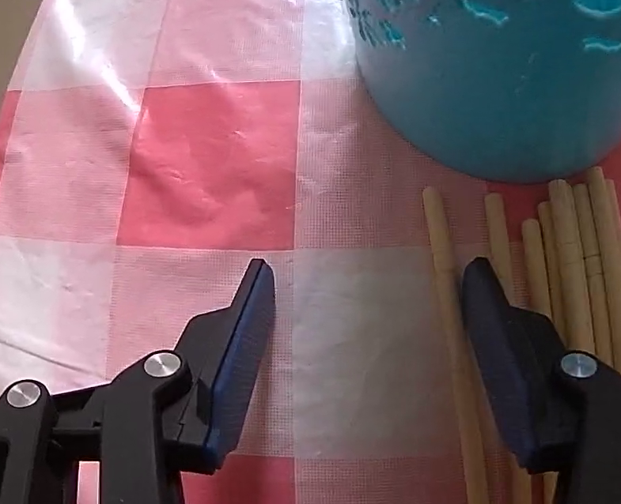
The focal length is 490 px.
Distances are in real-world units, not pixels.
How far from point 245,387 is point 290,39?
0.115m

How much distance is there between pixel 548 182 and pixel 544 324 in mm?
57

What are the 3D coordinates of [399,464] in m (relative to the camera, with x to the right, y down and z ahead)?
(0.021, 0.056, 0.118)

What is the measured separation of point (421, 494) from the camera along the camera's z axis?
115mm

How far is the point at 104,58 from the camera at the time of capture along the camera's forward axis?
0.522 ft

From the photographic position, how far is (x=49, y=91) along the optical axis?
15.8 cm

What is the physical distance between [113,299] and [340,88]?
0.314 feet

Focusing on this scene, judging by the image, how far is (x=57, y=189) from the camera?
14.8 centimetres

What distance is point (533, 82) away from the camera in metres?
0.080

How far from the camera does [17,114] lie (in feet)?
0.513

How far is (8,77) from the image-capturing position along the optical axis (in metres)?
0.728

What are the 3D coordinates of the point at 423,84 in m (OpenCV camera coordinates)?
(0.025, -0.037, 0.102)

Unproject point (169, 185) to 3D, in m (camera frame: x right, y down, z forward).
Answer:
(-0.043, -0.019, 0.145)

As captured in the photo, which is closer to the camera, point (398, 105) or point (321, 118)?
point (398, 105)

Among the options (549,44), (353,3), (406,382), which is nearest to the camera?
(549,44)

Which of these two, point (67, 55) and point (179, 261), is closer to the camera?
point (179, 261)

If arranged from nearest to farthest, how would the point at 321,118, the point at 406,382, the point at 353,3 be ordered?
the point at 353,3 → the point at 406,382 → the point at 321,118

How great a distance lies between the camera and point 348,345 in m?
0.127

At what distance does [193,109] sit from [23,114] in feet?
0.236

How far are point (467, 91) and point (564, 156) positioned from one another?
0.129 feet

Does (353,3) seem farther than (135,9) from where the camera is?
No

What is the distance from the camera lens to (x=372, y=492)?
116 millimetres

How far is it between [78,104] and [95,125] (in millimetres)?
13
